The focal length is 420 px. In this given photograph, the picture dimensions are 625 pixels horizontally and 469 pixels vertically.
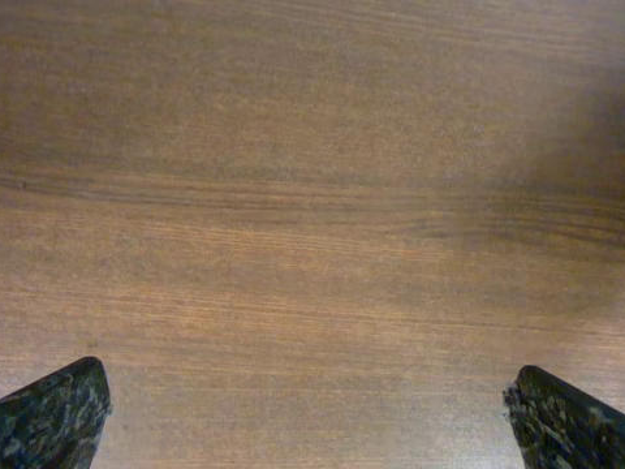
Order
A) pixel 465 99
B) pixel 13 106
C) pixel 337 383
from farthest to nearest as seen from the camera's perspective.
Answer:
pixel 465 99
pixel 13 106
pixel 337 383

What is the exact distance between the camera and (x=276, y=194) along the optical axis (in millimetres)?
308

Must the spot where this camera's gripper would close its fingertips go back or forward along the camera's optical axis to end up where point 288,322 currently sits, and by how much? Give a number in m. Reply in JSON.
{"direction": "forward", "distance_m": 0.193}

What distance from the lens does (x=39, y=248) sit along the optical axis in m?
0.28

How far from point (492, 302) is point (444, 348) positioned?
5.1cm

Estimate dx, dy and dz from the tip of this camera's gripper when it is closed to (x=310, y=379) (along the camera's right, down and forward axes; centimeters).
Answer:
(-0.2, 6.3, 18.6)

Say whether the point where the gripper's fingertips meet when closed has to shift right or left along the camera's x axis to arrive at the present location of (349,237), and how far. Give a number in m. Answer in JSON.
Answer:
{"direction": "right", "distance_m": 0.026}

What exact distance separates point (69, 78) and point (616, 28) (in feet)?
1.54

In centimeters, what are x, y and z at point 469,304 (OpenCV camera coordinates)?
(11.4, 5.1, 30.4)

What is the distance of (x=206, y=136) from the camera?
0.31 meters

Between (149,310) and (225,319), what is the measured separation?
0.05 meters

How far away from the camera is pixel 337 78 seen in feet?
1.10

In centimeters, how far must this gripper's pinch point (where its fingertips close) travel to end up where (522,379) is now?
4.6

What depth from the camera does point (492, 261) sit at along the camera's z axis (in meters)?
0.31

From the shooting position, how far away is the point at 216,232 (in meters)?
0.30

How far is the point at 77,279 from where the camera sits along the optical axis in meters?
0.28

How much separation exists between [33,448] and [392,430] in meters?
0.25

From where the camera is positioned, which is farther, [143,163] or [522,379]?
[143,163]

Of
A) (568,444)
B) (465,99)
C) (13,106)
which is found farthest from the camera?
(465,99)

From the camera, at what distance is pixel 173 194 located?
0.30m

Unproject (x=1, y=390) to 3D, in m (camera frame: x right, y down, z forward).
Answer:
(-0.191, 0.096, 0.261)

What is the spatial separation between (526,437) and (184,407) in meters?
0.23

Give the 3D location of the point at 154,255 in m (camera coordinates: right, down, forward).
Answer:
(-0.108, 0.015, 0.289)

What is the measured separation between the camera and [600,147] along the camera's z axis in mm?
347

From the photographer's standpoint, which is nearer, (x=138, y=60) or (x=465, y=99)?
(x=138, y=60)

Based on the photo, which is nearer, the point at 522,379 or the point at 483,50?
the point at 522,379

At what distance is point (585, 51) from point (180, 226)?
377 mm
